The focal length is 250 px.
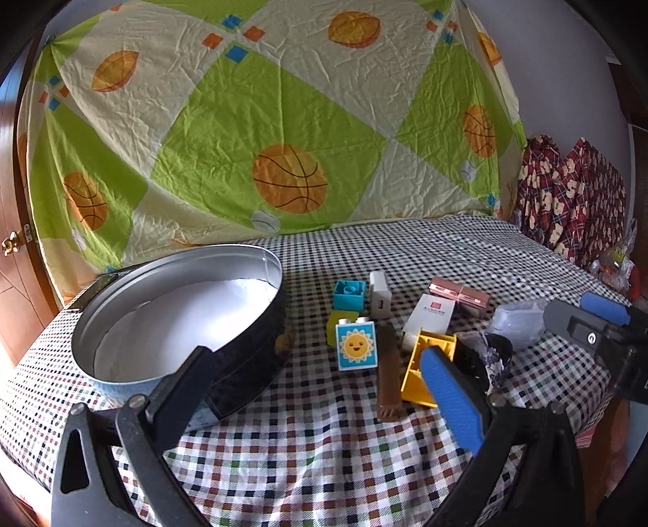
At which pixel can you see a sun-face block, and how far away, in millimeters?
(357, 348), 193 millimeters

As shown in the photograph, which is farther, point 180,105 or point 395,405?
point 180,105

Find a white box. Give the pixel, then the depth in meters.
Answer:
[430,316], 0.228 meters

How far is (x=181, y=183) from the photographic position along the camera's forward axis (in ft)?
1.48

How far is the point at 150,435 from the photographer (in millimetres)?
52

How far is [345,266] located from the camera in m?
0.40

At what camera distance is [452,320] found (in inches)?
10.05

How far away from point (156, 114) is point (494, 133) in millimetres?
877

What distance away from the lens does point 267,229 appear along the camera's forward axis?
1.835 ft

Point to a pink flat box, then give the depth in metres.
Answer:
(459, 290), 0.242 metres

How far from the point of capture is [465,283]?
1.053 feet

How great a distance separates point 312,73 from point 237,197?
320mm

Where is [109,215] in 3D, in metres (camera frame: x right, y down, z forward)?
(-0.496, -0.148, 0.425)

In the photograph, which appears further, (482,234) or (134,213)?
(482,234)

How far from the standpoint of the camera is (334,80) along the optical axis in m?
0.41

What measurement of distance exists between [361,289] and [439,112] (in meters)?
0.54

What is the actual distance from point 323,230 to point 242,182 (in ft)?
0.72

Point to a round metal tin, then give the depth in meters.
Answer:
(259, 336), 0.184 meters

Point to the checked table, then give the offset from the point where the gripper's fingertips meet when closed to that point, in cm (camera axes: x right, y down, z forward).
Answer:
(307, 458), offset (-0.6, 9.2, 0.9)

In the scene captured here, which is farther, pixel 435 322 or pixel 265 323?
pixel 435 322

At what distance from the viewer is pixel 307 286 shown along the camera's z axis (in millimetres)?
359

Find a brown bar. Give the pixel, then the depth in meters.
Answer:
(389,374), 0.175 meters

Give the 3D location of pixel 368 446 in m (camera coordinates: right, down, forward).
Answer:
(0.037, 0.121, 0.145)
